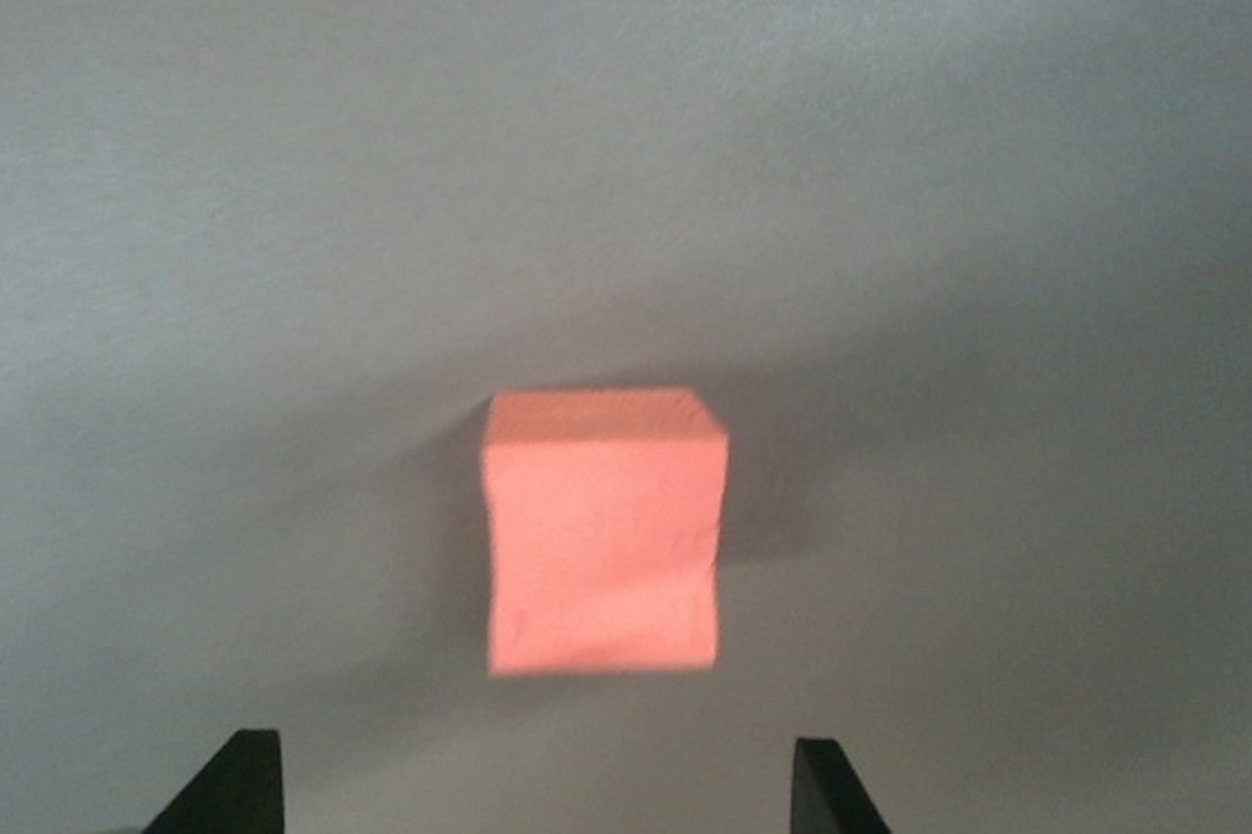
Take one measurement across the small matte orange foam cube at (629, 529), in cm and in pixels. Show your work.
Physical size ≈ 5.5 cm
Opposite edges: (492, 533), (717, 527)
Size in the image = √((717 − 492)² + (533 − 527)²) = 225 px
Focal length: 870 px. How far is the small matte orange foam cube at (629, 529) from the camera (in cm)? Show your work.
Distance from the camera = focal length × physical size / size in the image = 870 × 5.5 / 225 = 21.3 cm
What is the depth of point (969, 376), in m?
0.266
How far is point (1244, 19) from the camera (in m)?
0.239
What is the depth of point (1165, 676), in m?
0.300
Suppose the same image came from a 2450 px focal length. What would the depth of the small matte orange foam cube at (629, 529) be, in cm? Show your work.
Distance from the camera = focal length × physical size / size in the image = 2450 × 5.5 / 225 = 59.9 cm
